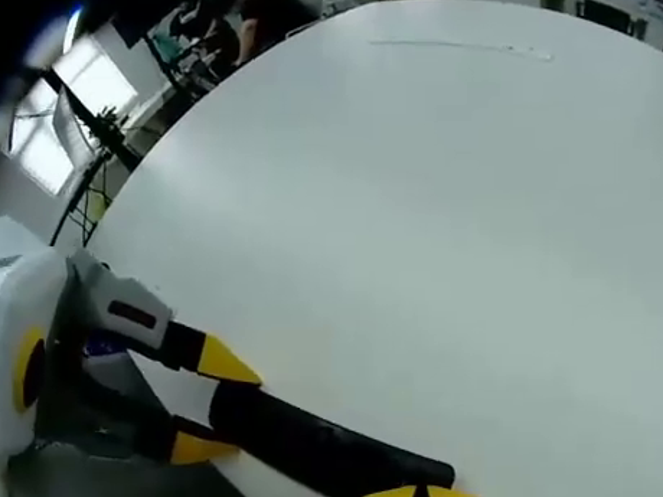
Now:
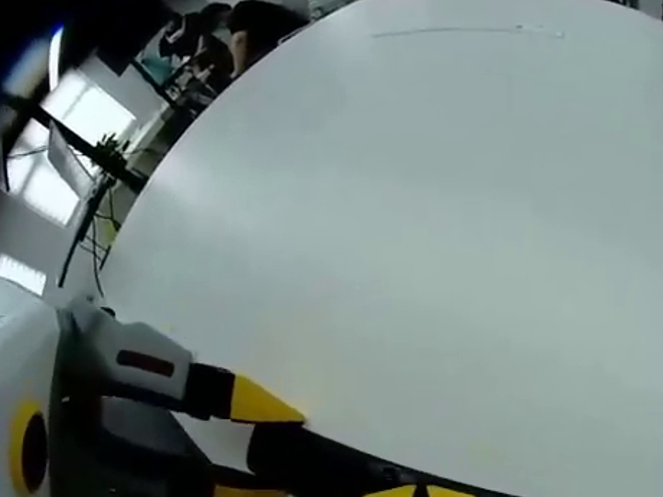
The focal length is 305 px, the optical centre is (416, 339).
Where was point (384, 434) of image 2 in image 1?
[325, 393]
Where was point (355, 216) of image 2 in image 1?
[325, 206]
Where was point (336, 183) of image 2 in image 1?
[314, 176]
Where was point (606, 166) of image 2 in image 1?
[558, 177]
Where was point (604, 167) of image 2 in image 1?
[556, 178]
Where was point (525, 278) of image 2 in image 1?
[462, 267]
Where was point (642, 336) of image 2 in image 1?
[569, 326]
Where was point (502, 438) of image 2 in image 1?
[427, 404]
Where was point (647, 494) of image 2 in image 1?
[570, 475]
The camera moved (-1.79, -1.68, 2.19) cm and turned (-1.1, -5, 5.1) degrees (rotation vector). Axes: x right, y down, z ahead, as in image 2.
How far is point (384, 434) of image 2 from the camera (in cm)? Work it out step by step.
Match in image 1: (325, 393)
Lens distortion: small
With the camera's turn undone = (325, 393) rotated by (1.1, 5, -5.1) degrees = (358, 392)
Shift in y = 392 - 434 = -42 px
Pixels from centre = 392 - 339 = 53 px
Depth = (focal length * move down - pixels from centre * move ahead) / shift = (305 * (-1.68) - 53 * 2.19) / (-42) = (-512.4 - 116.07) / (-42) = -628.47 / (-42) = 15.0 cm
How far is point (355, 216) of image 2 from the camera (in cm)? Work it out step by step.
Match in image 1: (325, 206)
Lens distortion: too large to triangulate
Estimated depth: about 18.6 cm
